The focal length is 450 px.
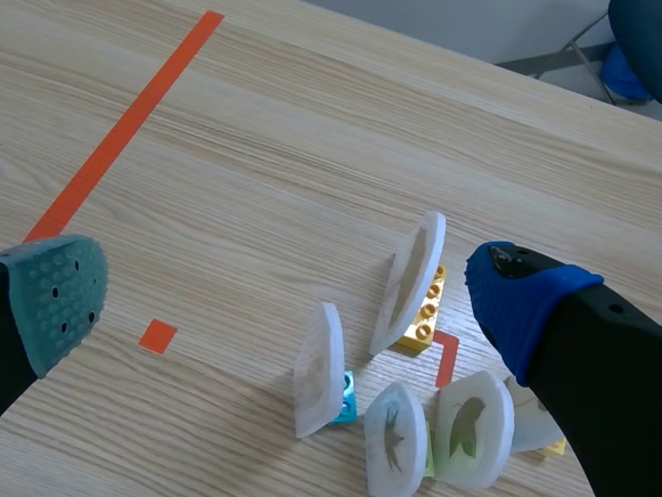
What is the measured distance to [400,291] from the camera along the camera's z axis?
29.4cm

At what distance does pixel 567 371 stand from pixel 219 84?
0.411 m

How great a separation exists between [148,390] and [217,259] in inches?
4.11

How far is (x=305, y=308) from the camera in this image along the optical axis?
337 mm

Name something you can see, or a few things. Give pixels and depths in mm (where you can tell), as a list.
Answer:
- yellow brick (425, 323): 323 mm
- blue brick (348, 401)

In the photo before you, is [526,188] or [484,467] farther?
[526,188]

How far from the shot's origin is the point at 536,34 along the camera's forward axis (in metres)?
1.284

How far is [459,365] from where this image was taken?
33.3cm

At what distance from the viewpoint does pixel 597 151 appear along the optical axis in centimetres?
45.1

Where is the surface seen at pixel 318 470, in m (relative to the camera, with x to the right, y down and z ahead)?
(-0.008, 0.144, 0.290)

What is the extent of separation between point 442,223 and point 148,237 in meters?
0.222

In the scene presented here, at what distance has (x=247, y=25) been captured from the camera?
1.518 feet

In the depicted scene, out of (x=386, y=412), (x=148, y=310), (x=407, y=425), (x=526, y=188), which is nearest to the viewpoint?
(x=407, y=425)

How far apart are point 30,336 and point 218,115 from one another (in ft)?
1.149

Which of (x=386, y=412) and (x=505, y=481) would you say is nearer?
(x=386, y=412)

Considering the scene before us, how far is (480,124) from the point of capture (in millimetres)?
444

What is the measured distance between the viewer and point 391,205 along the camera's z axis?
0.388 m

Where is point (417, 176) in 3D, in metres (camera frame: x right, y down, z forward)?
(0.078, -0.066, 0.406)
